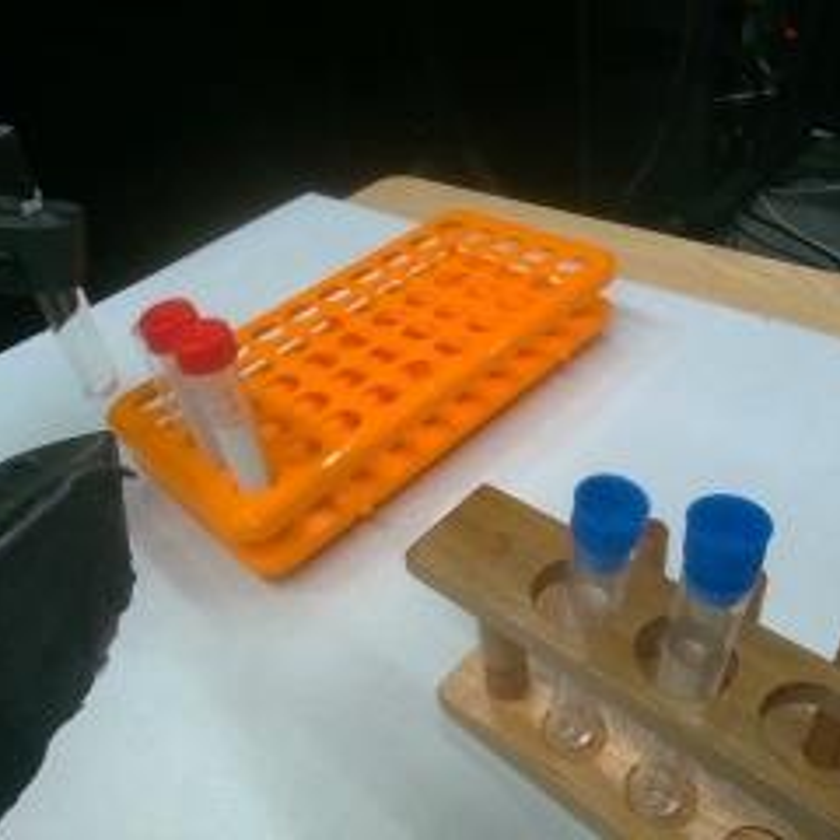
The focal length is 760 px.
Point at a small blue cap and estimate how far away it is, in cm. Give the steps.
Location: (733, 526)
Opposite edges: (719, 604), (733, 497)
Size in pixels = √((733 − 719)² + (604 − 497)²) = 108 px
True size ≈ 2.2 cm
Distance = focal length × true size / size in pixels = 760 × 2.2 / 108 = 15.5 cm
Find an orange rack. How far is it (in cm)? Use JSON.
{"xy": [397, 355], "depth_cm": 36.1}
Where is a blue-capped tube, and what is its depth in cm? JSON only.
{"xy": [614, 505], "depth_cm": 16.5}
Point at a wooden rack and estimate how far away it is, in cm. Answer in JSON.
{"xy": [831, 761], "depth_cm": 16.0}
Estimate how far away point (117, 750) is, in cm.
27.2
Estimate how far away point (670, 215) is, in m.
1.609
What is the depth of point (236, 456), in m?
0.282
